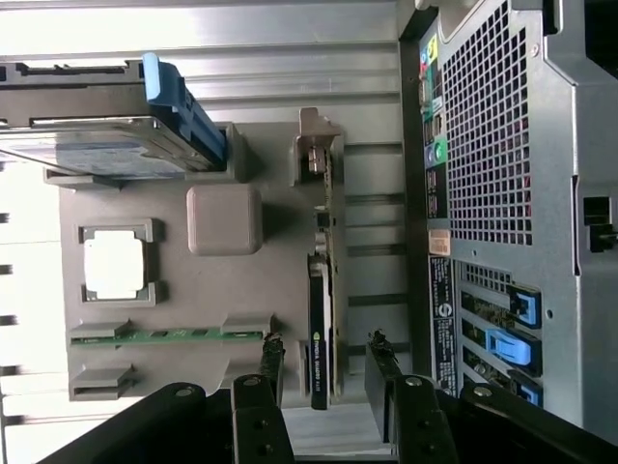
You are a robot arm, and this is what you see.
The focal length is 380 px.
What's the camera's distance to the square silver processor socket at (224, 213)? Round it.
The camera is 15 centimetres from the square silver processor socket at (224, 213).
Find the true width of the square silver processor socket at (224, 213). Round it.
That'd be about 3 centimetres.
